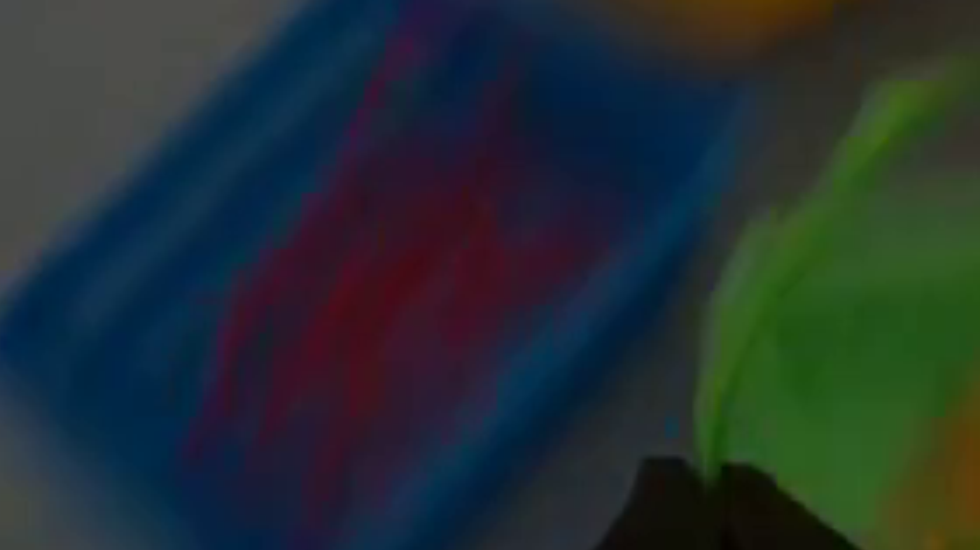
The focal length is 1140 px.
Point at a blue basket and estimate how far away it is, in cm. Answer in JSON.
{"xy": [348, 296], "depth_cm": 29.3}
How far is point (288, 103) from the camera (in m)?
0.292
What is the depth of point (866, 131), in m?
0.297
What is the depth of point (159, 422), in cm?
27.3
